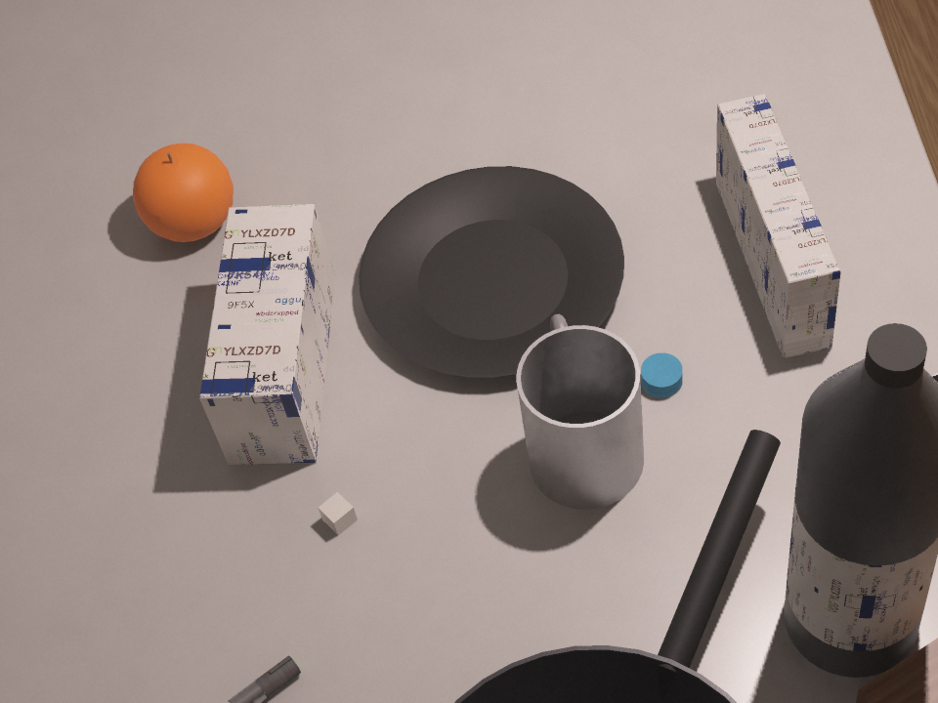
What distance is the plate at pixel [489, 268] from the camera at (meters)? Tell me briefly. Seen from the camera, the plate at pixel [489, 268] lies at a depth of 1.31 m.
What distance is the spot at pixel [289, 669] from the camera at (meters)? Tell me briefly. Seen from the camera, the spot at pixel [289, 669] lies at a depth of 1.12 m.
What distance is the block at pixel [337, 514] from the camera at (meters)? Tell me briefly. Seen from the camera, the block at pixel [337, 514] lies at a depth of 1.18 m.
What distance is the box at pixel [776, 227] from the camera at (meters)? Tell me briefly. Seen from the camera, the box at pixel [776, 227] lies at a depth of 1.19 m.
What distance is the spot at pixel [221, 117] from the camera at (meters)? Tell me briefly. Seen from the camera, the spot at pixel [221, 117] lies at a depth of 1.44 m.
